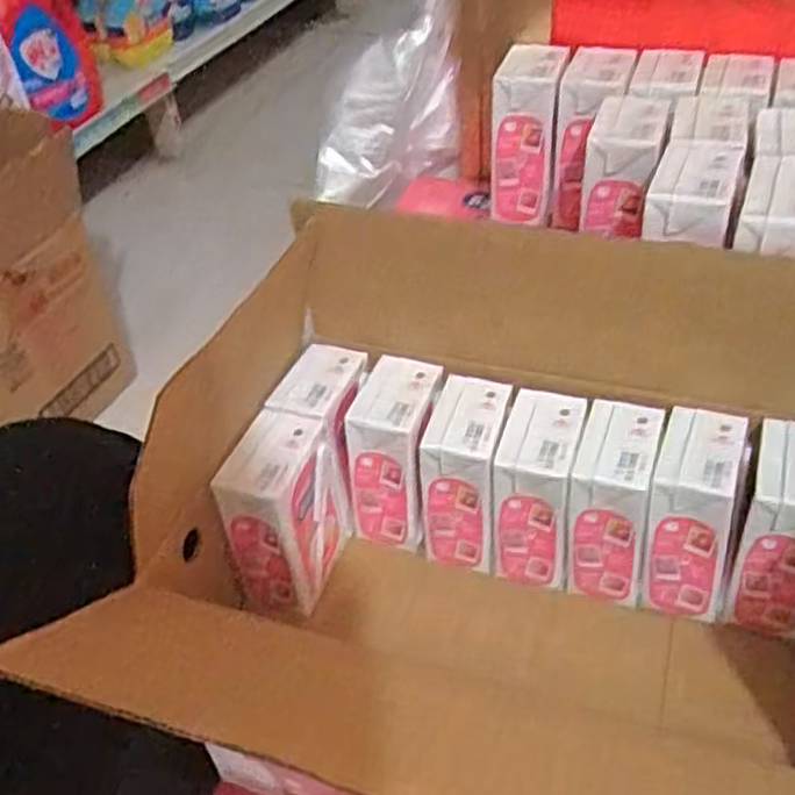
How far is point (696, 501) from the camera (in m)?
0.463
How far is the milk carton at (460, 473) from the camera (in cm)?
52.6
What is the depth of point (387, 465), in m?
0.517
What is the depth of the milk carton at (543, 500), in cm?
51.4
